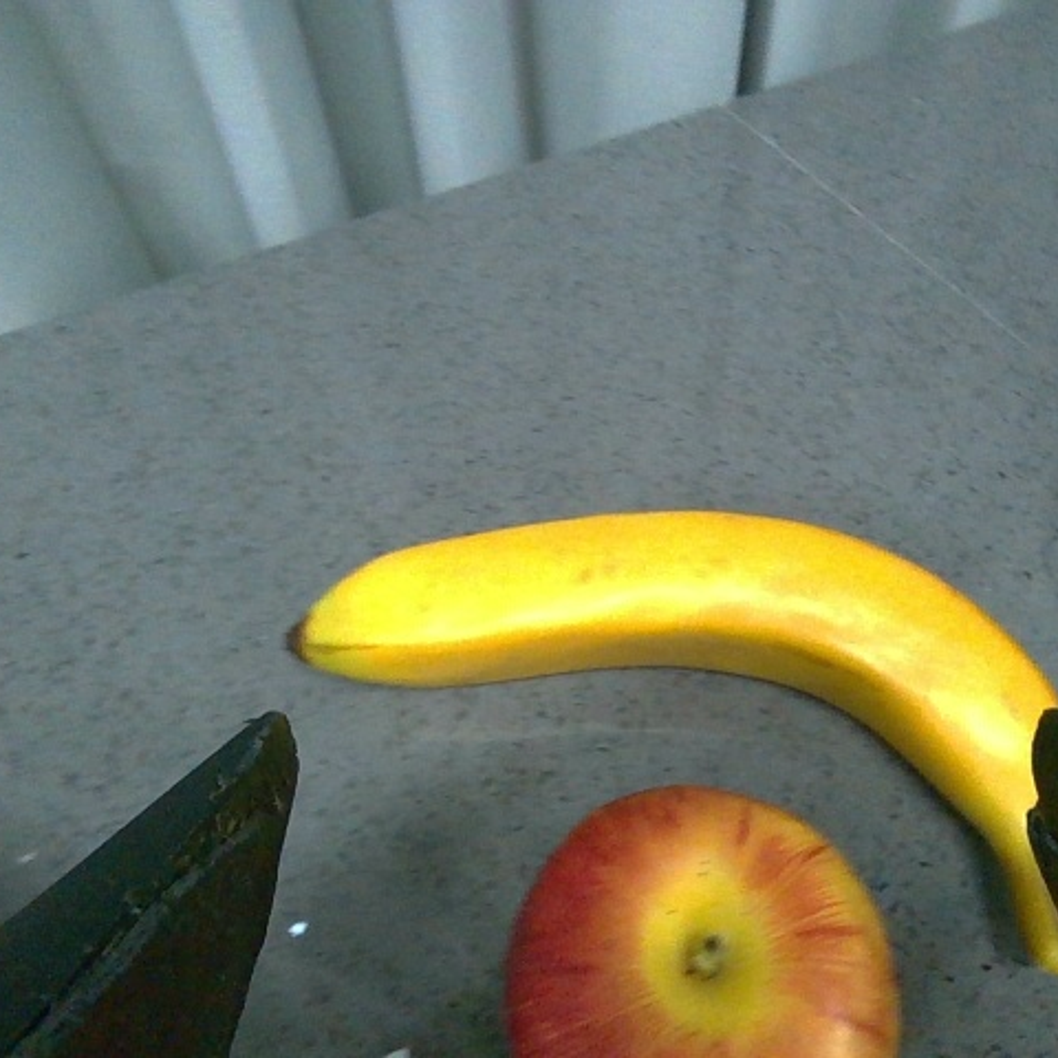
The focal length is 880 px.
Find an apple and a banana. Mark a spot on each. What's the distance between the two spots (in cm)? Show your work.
Apple: pixel (693, 926), depth ~ 13.6 cm
Banana: pixel (805, 607), depth ~ 20.2 cm
Offset across the image ~ 5.7 cm
Depth offset = 20.2 - 13.6 = 6.6 cm
Distance = sqrt(offset across the image**2 + depth offset**2) = sqrt(5.7**2 + 6.6**2) = 8.7 cm
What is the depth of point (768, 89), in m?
0.41
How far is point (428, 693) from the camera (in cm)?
22.7
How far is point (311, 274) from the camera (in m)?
0.33
